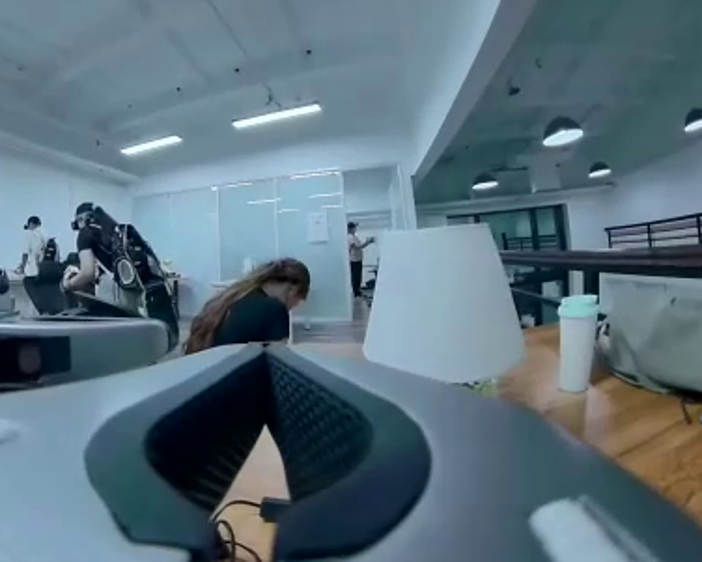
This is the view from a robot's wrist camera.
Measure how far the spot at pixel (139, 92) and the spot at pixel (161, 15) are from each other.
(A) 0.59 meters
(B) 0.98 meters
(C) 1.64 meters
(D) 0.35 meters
(C) 1.64 meters
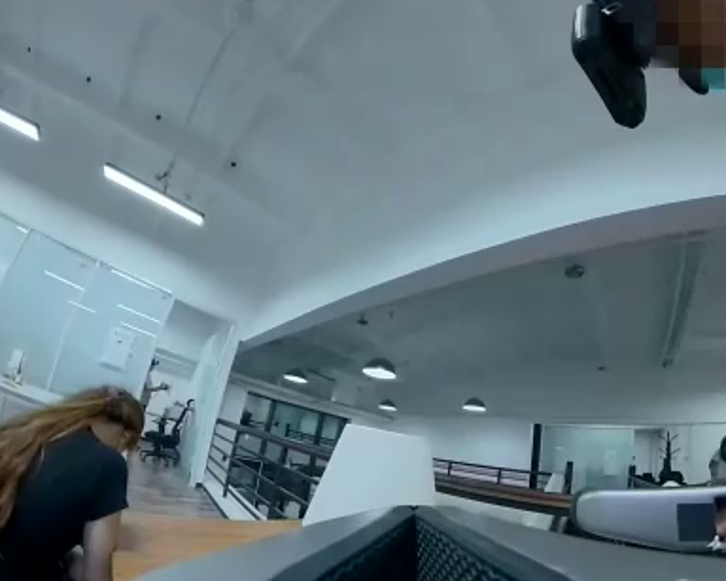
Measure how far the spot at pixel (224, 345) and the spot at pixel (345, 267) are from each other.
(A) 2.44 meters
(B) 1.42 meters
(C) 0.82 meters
(A) 2.44 meters
